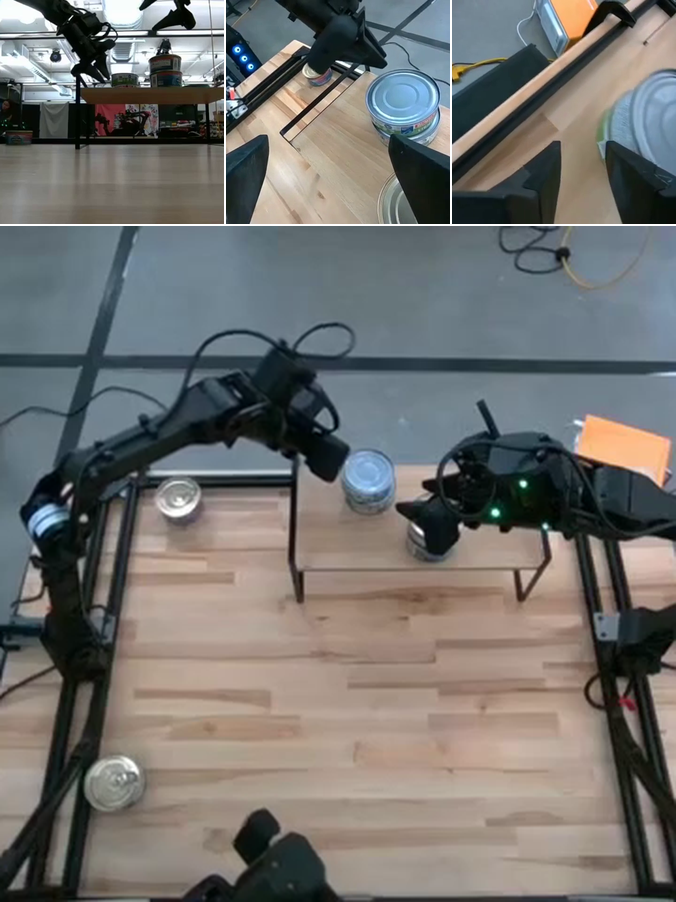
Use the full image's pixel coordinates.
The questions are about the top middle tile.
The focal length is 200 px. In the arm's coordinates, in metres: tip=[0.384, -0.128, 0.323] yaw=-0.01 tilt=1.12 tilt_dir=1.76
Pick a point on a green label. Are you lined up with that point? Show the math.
Green label: at (421, 127)
Spot straight below the gripper: (383, 222)
Error right in the picture ≈ 0.069 m
Error up in the picture ≈ 0.084 m
Picture right, in the arm's axes = (cos(yaw), sin(yaw)) = (cos(-0.01), sin(-0.01)) = (1.000, -0.010)
Picture up, in the arm's axes = (-sin(yaw), cos(yaw)) = (0.010, 1.000)
Move = error right × picture right + error up × picture up = 0.069 × (1.000, -0.010) + 0.084 × (0.010, 1.000) = (0.070, 0.083) m
New position = tip + move = (0.384, -0.128) + (0.070, 0.083) = (0.454, -0.045) m
Distance to move = √(0.070² + 0.083²) = 0.109 m
Lined up (within 0.02 m)? 0.109 ≥ 0.02, so no
